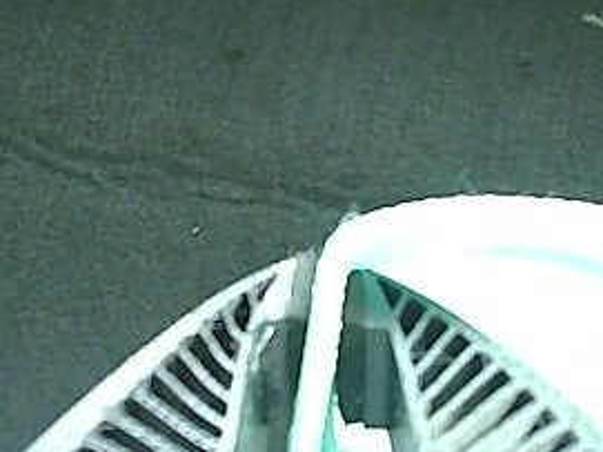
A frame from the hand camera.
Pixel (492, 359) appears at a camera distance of 11.1 cm.
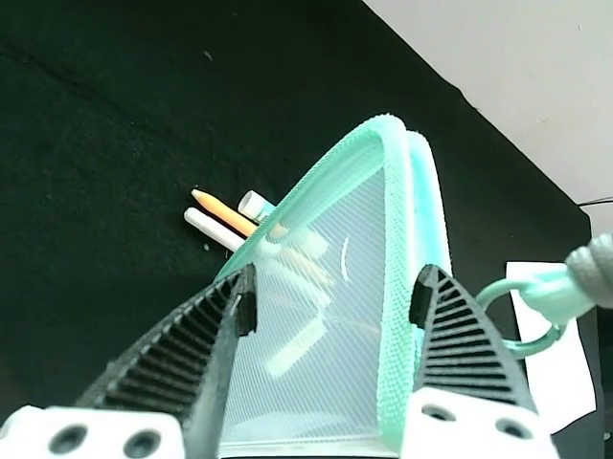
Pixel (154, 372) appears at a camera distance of 9.2 cm.
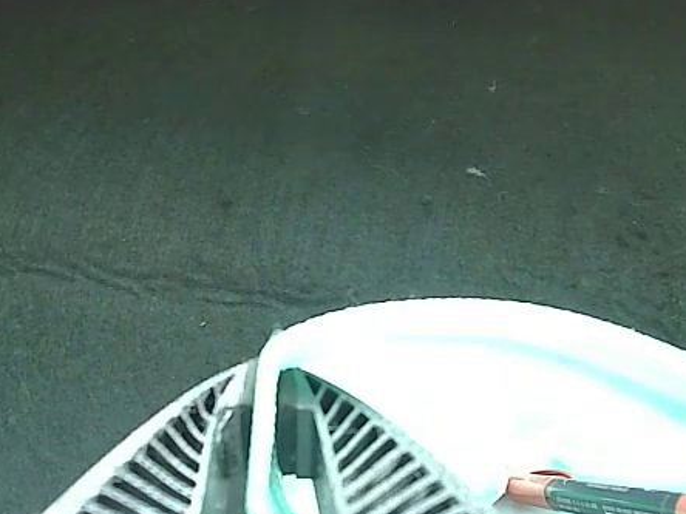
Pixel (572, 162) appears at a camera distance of 32.4 cm.
